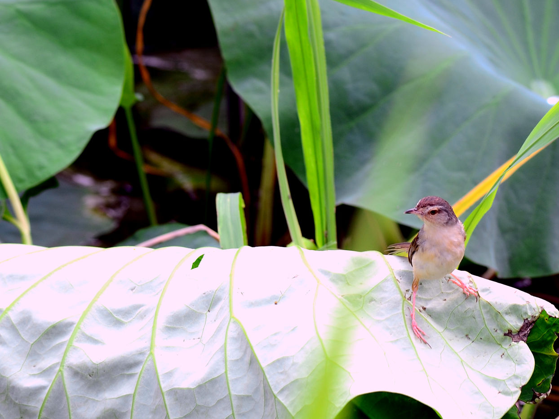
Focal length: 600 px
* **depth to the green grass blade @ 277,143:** 34.7 cm
